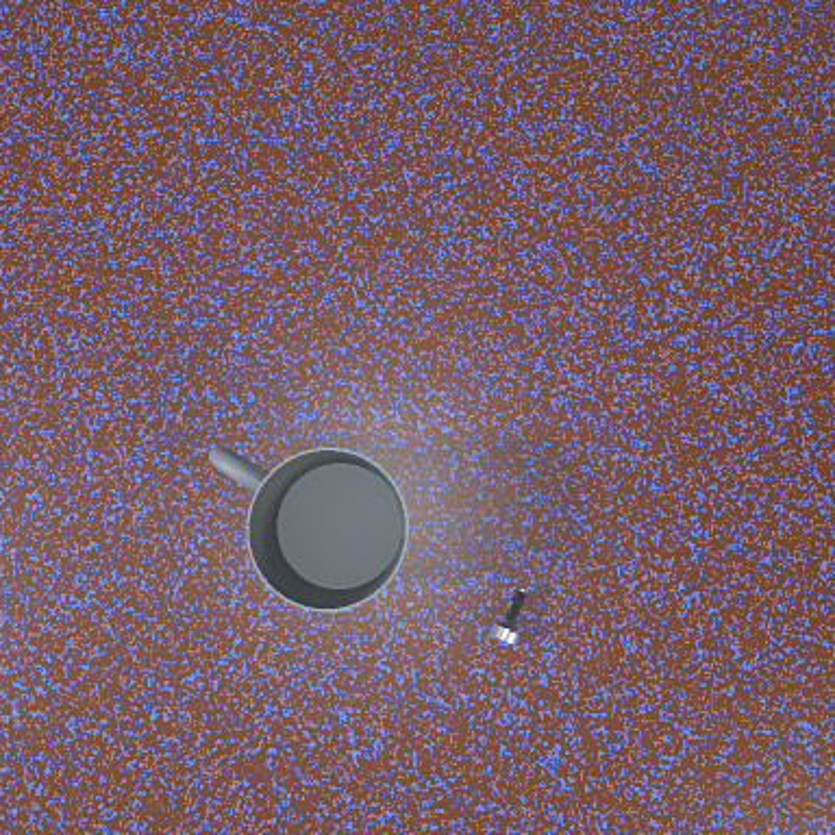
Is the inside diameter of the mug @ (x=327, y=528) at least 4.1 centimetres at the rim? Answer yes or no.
Yes.

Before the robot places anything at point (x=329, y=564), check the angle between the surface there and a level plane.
About 0 deg.

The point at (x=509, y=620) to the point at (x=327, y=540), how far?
About 10.7 centimetres.

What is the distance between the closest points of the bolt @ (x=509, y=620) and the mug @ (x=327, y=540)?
About 6.1 centimetres.

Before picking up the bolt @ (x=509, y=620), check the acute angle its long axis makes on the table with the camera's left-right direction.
About 67 deg.

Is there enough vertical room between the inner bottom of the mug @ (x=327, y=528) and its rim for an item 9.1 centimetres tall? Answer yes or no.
No.

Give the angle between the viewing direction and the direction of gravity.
About 7 deg.

